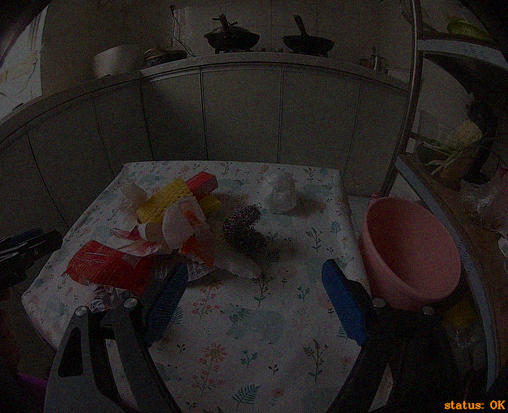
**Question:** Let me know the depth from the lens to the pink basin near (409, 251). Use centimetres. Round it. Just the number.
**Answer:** 33

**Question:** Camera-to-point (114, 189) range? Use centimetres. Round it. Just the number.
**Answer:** 36

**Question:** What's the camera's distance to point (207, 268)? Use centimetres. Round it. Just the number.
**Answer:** 21

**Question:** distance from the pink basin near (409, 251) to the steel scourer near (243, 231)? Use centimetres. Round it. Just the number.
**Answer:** 38

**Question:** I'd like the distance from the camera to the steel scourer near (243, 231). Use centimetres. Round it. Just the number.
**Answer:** 22

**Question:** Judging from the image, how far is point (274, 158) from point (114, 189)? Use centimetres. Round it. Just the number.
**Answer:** 83

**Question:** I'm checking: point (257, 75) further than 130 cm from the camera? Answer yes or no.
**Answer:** No.

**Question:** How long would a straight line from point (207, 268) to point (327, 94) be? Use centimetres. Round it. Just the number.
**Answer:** 92

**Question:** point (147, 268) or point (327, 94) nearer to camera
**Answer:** point (147, 268)

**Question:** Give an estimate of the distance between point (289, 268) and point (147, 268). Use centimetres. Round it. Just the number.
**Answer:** 17

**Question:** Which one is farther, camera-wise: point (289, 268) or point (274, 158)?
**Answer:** point (274, 158)

